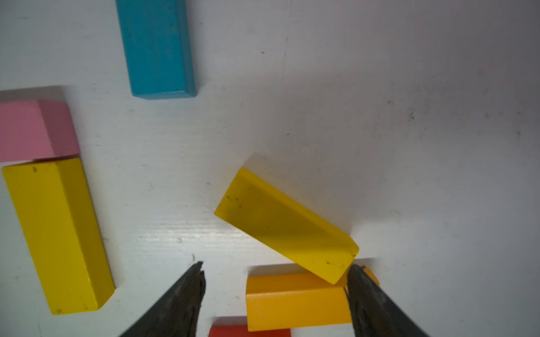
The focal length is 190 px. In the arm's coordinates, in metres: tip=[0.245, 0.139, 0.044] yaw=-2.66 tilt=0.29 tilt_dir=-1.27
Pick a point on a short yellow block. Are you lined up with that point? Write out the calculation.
Short yellow block: at (287, 226)
Spot straight below the gripper: (268, 250)
Offset right in the image ≈ 0.011 m
Offset up in the image ≈ 0.015 m
Image right, in the arm's axes = (cos(yaw), sin(yaw)) = (cos(-2.66), sin(-2.66)) = (-0.886, -0.463)
Image up, in the arm's axes = (-sin(yaw), cos(yaw)) = (0.463, -0.886)
Move = offset right · image right + offset up · image up = 0.011 · (-0.886, -0.463) + 0.015 · (0.463, -0.886) = (-0.003, -0.018) m
New position = tip + move = (0.245, 0.139) + (-0.003, -0.018) = (0.242, 0.121) m
Distance to move = √((-0.003)² + (-0.018)²) = 0.018 m
Lined up (within 0.02 m)? 0.018 < 0.02, so yes
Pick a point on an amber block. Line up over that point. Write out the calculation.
Amber block: at (294, 301)
Spot straight below the gripper: (268, 250)
Offset right in the image ≈ 0.018 m
Offset up in the image ≈ -0.035 m
Image right, in the arm's axes = (cos(yaw), sin(yaw)) = (cos(-2.66), sin(-2.66)) = (-0.886, -0.463)
Image up, in the arm's axes = (-sin(yaw), cos(yaw)) = (0.463, -0.886)
Move = offset right · image right + offset up · image up = 0.018 · (-0.886, -0.463) + (-0.035) · (0.463, -0.886) = (-0.032, 0.023) m
New position = tip + move = (0.245, 0.139) + (-0.032, 0.023) = (0.213, 0.162) m
Distance to move = √((-0.032)² + 0.023²) = 0.039 m
Already lined up (within 0.02 m)? 0.039 ≥ 0.02, so no
